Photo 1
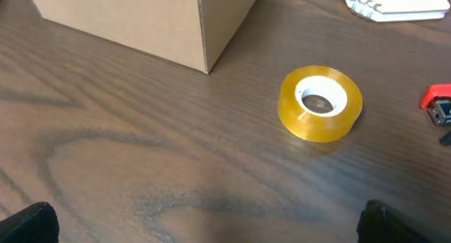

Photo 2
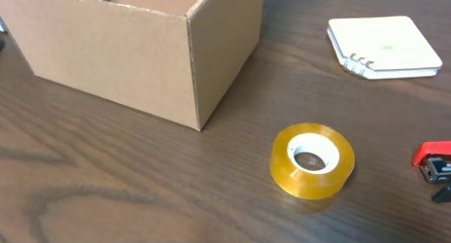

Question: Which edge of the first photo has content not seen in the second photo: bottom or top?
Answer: bottom

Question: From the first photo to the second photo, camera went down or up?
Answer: up

